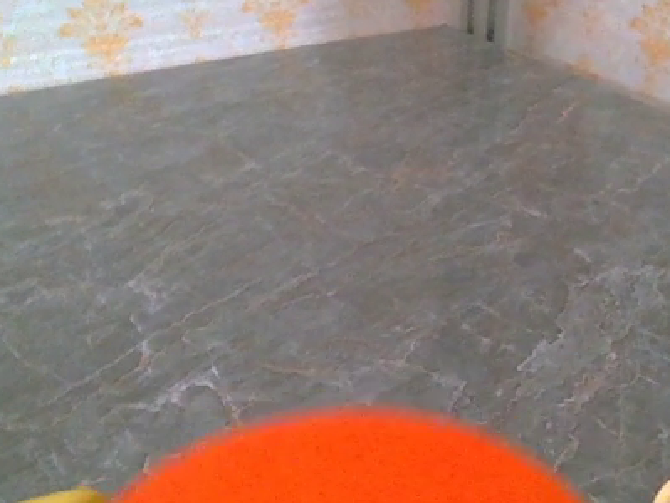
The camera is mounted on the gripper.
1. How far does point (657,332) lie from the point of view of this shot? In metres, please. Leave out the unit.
0.241
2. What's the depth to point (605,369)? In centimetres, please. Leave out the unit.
22.6
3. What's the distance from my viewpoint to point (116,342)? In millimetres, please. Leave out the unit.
255
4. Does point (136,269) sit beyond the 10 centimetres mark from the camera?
Yes
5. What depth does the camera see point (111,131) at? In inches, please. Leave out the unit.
17.1
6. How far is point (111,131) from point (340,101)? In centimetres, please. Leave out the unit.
15.3
